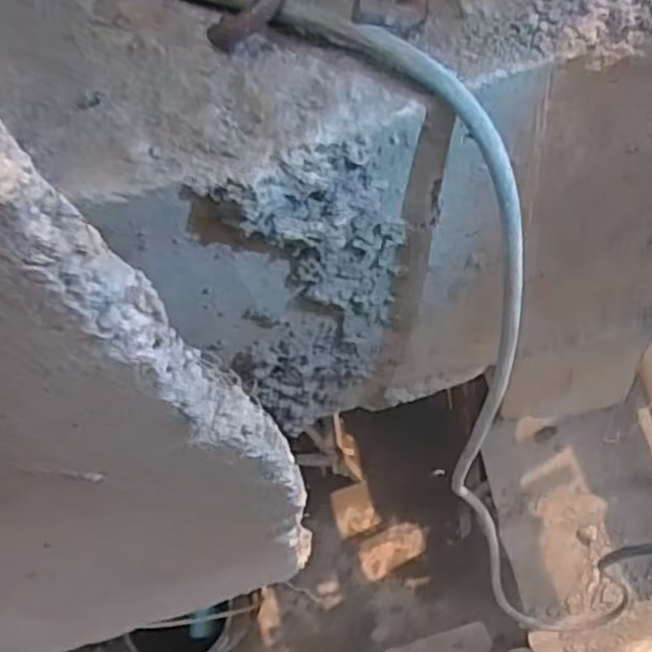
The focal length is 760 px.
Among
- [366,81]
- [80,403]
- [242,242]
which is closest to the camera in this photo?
[80,403]

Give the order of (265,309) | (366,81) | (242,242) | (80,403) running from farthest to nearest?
(265,309) > (242,242) > (366,81) > (80,403)

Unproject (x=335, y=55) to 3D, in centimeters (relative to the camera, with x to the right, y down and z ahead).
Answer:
(0.7, -12.4, 37.6)

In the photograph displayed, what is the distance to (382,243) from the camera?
449 millimetres

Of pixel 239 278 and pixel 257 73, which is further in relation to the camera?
pixel 239 278

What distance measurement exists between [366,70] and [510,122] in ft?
0.24

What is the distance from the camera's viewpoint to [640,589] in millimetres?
1569

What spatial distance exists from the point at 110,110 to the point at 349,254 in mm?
141

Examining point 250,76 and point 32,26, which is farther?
point 32,26

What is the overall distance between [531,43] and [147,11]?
0.19 m

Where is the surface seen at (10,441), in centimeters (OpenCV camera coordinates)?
(-10.5, 4.1, 27.7)

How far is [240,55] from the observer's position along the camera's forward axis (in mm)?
383

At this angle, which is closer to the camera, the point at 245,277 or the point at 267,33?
the point at 267,33

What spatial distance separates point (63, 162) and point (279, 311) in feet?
0.53

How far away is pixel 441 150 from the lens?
0.39m

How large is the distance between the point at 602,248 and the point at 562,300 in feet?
0.25

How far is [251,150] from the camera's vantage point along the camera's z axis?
36.5 centimetres

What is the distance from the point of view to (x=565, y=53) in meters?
0.35

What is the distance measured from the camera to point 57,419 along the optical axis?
273 mm

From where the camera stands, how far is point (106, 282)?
8.76 inches

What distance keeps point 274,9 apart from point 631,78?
175 mm

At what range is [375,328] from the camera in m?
0.55

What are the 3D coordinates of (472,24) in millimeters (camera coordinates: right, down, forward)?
(69, -136, 359)
